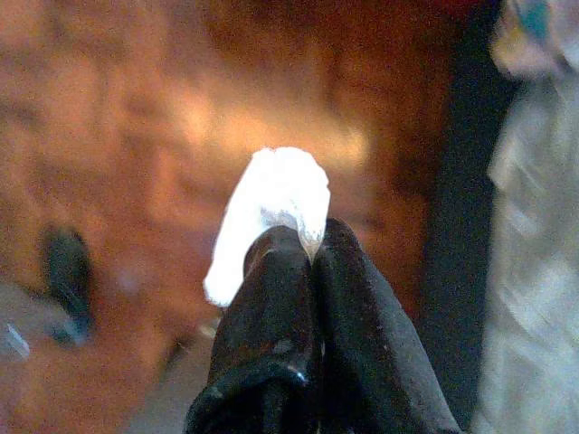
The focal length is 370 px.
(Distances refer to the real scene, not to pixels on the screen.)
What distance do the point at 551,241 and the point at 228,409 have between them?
0.41 metres

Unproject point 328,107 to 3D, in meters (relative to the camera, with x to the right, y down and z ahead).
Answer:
(0.078, -0.199, 0.675)

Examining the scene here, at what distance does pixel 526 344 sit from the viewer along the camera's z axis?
37.3 centimetres

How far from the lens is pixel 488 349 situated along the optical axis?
424 millimetres

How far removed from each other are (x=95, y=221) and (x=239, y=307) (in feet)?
2.19

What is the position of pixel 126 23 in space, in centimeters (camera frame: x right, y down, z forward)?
(-29.0, -34.6, 66.1)

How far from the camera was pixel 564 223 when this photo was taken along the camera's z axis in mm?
349

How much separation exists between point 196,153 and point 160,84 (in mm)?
141

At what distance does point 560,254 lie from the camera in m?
0.35

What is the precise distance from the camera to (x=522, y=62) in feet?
1.14

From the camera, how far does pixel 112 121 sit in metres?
0.65

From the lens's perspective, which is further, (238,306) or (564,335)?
(564,335)

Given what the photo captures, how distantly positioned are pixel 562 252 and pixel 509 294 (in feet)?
0.25

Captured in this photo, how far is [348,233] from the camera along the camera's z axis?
0.270 ft

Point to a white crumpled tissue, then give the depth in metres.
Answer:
[272,199], 0.099 metres

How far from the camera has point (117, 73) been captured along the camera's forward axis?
2.154ft

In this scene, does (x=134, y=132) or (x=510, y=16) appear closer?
(x=510, y=16)

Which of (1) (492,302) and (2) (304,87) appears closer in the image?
(1) (492,302)
